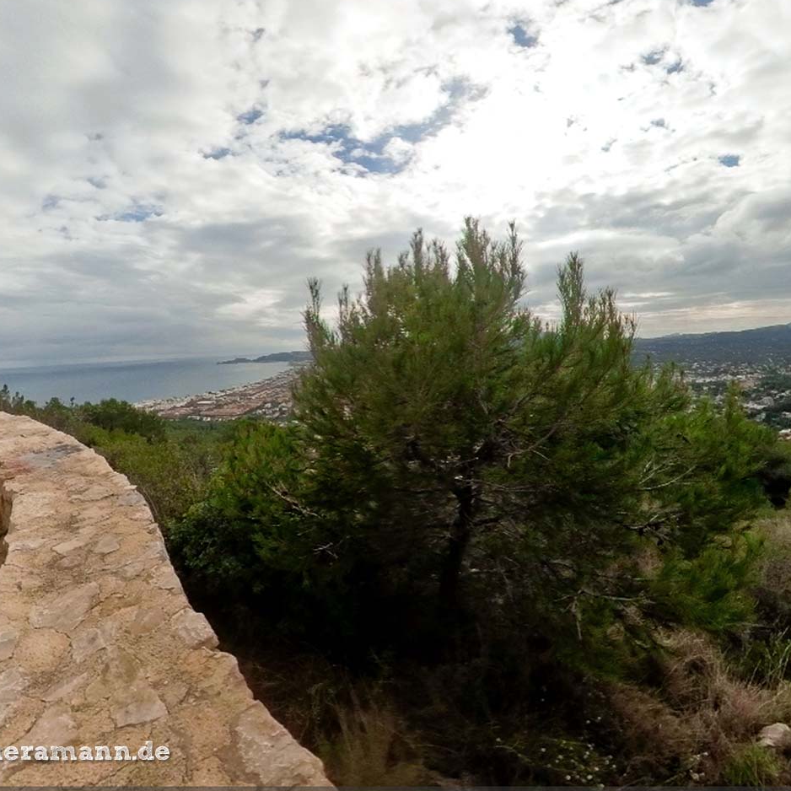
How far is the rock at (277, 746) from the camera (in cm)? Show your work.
Edge pixels: (249, 707), (334, 786)
Actual span ≈ 37.2 cm
Span in the image = √((334 - 249)² + (786 - 707)²) = 116 px
Focal length ≈ 540 px
Depth = focal length × actual span / span in the image = 540 × 37.2 / 116 = 173.2 cm
